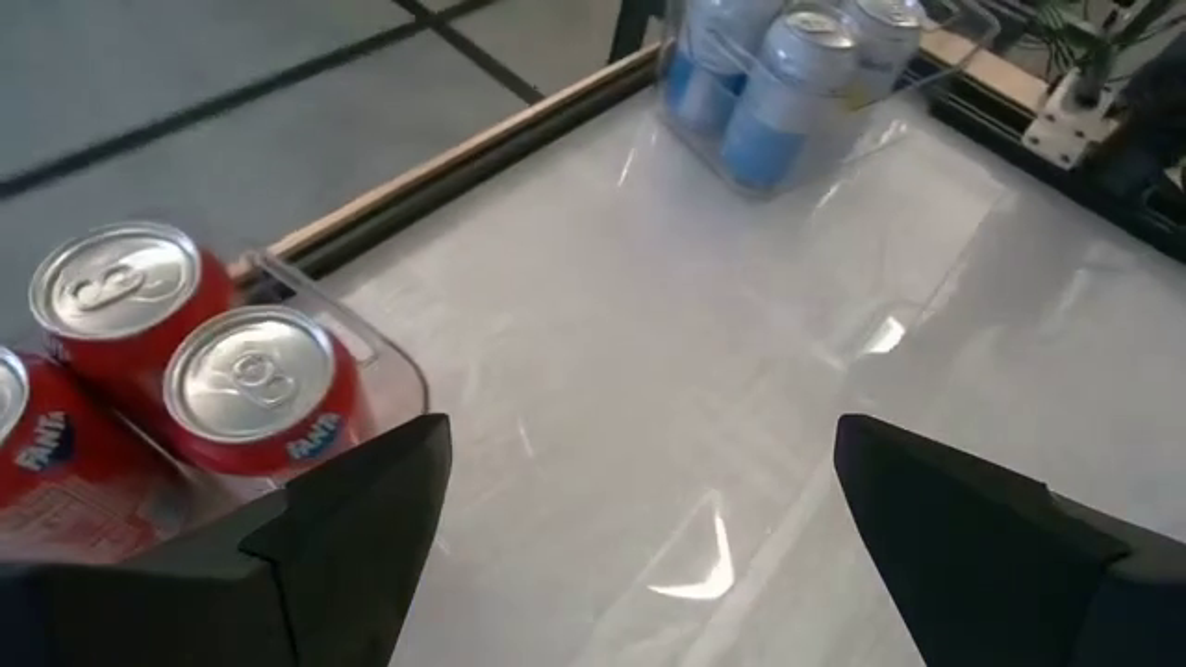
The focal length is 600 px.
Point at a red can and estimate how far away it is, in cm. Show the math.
Position in the image: (130, 286)
Opposite edges: (77, 376), (187, 238)
Apparent size = √((187 − 77)² + (376 − 238)²) = 176 px
Actual size ≈ 6.3 cm
Distance from the camera = focal length × actual size ÷ apparent size = 600 × 6.3 ÷ 176 = 21.5 cm
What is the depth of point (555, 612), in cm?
29.5
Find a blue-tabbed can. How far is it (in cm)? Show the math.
Position in the image: (801, 75)
Opposite edges: (747, 82), (833, 118)
Apparent size = √((833 − 747)² + (118 − 82)²) = 93 px
Actual size ≈ 6.6 cm
Distance from the camera = focal length × actual size ÷ apparent size = 600 × 6.6 ÷ 93 = 42.6 cm
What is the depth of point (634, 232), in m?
0.439
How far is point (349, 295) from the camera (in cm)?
37.4
